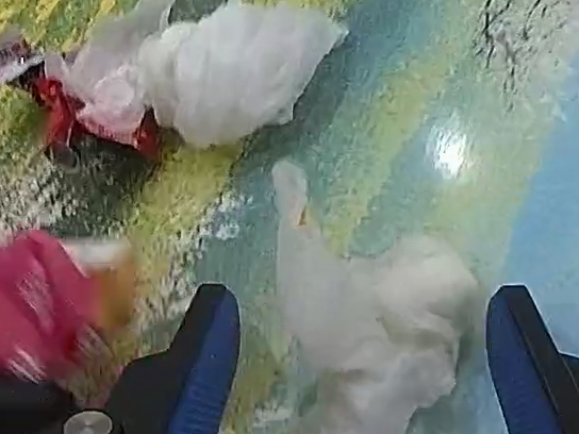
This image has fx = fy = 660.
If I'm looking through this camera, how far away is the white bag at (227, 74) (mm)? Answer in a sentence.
The z-distance from the camera to the white bag at (227, 74) is 176 mm.

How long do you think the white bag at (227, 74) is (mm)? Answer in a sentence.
The real-world length of the white bag at (227, 74) comes to approximately 62 mm.

